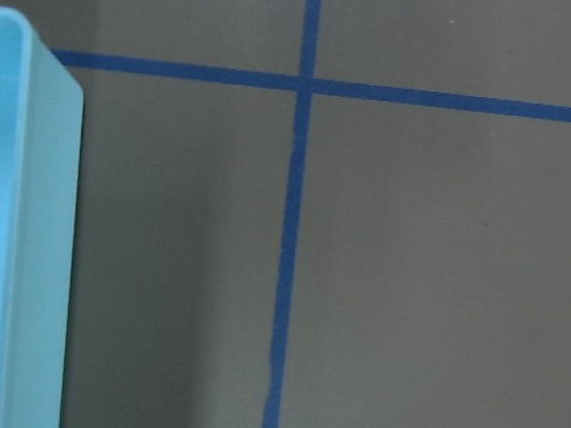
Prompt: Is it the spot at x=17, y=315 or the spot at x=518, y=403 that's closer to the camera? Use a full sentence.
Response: Between the spot at x=17, y=315 and the spot at x=518, y=403, the lens is nearest to the spot at x=17, y=315.

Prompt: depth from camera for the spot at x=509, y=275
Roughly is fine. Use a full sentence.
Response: Looking through the camera, the spot at x=509, y=275 is about 408 millimeters away.

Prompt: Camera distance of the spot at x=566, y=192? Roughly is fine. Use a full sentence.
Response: The distance from the camera to the spot at x=566, y=192 is 409 millimeters.

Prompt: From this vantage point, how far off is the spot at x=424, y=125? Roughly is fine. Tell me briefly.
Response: The spot at x=424, y=125 is at a depth of 411 millimeters.

